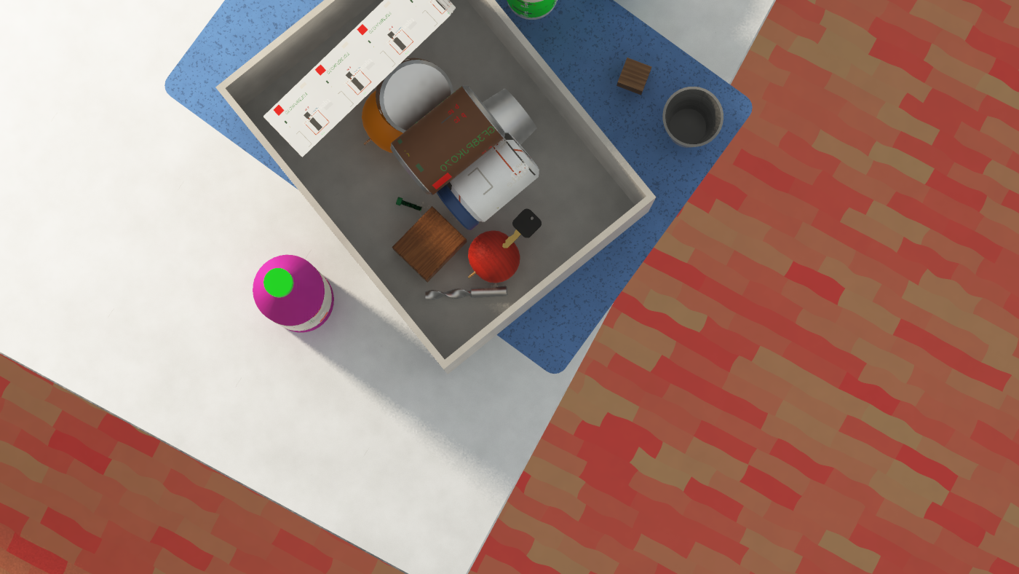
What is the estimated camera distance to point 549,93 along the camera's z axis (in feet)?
9.835

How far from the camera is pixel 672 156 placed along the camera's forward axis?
305.4 cm

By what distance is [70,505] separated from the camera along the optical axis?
392.6 cm

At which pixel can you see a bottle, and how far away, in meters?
(292, 293), 2.788 meters

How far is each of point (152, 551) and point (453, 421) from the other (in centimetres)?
103.2

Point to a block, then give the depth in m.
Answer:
(429, 244), 3.006 m

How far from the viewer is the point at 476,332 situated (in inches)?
119.59

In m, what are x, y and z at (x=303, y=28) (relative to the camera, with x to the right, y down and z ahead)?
(-0.228, -0.287, 2.907)

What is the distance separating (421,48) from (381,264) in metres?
0.256

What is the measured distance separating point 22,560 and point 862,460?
126.7cm

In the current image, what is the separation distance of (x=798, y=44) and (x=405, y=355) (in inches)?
46.21

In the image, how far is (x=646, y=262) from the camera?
394.8 cm

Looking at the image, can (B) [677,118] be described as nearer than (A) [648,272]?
Yes

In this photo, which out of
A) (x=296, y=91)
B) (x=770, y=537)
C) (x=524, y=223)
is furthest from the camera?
(x=770, y=537)

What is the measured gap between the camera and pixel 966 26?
397.1 cm

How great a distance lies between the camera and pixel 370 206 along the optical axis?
3.048 m

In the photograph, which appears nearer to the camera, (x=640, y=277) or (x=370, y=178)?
(x=370, y=178)

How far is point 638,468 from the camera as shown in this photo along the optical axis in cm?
392.8

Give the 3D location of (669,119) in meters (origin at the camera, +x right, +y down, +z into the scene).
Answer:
(0.185, -0.194, 3.029)
